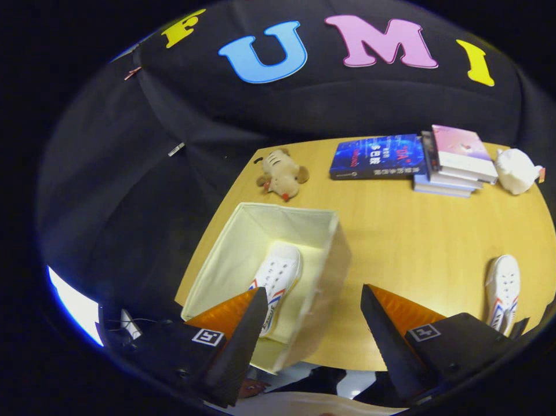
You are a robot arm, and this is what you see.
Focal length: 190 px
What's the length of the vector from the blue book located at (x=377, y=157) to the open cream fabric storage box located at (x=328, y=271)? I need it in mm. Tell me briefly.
Around 393 millimeters, point to point.

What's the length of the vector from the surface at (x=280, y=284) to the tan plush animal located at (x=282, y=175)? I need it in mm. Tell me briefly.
Around 355 millimeters, point to point.

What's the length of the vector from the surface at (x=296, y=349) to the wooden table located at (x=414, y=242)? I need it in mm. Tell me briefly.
Around 325 millimeters, point to point.

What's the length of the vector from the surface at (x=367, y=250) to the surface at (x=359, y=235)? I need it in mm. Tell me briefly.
Around 44 millimeters, point to point.

